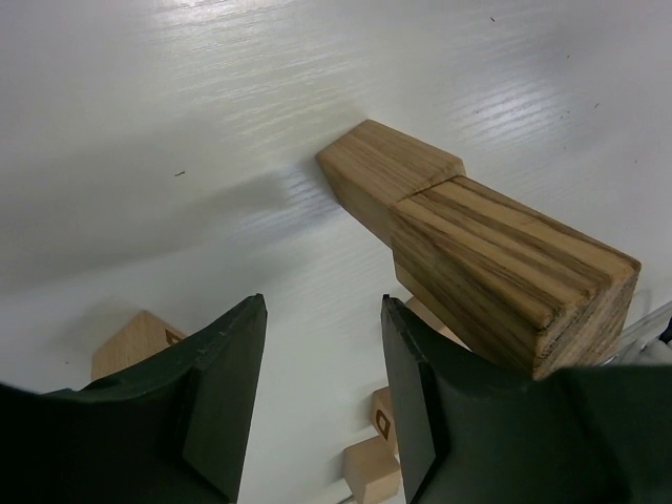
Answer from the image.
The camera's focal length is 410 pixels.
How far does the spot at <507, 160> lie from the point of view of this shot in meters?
0.225

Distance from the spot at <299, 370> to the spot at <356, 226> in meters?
0.089

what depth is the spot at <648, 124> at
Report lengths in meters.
0.268

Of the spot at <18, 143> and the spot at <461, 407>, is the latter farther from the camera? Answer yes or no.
No.

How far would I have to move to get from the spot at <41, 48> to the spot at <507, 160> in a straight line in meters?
0.208

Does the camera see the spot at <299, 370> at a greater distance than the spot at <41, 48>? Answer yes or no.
Yes.

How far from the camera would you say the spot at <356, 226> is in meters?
0.200

